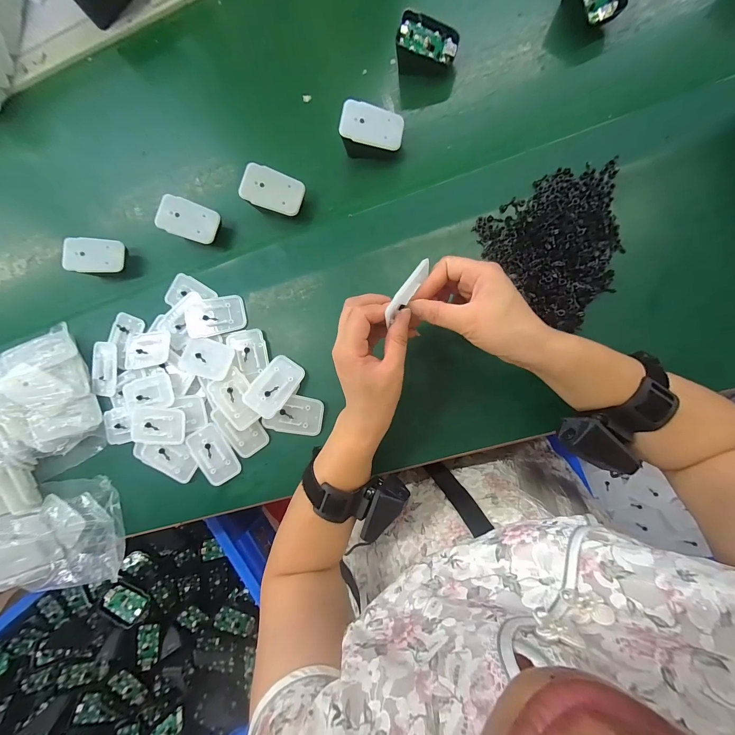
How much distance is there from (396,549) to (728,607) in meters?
0.266

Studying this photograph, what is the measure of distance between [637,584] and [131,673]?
67.2cm

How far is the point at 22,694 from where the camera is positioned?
480mm

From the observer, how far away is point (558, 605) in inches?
7.84

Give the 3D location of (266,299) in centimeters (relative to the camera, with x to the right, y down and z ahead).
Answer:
(-12.2, -8.3, 37.5)

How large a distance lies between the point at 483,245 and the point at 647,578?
30.5 cm

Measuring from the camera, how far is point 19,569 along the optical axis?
35.8 centimetres

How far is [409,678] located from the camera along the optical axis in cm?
17.3

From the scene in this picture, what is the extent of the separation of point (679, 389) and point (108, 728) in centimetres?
85.8

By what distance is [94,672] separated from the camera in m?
0.484

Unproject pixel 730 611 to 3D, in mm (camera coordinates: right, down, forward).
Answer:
(176, 118, 150)

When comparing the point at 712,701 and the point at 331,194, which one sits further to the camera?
the point at 331,194

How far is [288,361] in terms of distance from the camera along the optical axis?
14.29 inches

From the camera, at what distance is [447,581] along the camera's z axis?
0.804ft

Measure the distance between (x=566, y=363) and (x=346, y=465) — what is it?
0.205 meters

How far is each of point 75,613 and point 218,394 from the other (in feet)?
1.602

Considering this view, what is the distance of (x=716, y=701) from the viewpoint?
0.428ft

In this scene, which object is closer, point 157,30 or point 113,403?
point 113,403

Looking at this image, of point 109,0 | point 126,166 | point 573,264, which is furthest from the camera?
point 126,166

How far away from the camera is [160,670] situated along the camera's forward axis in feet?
1.507

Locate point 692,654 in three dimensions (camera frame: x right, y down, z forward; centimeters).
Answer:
(15.3, 13.5, 14.6)

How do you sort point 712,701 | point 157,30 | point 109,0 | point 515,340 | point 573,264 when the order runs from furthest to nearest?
point 157,30 → point 109,0 → point 573,264 → point 515,340 → point 712,701

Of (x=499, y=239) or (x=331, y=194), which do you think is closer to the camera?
(x=499, y=239)
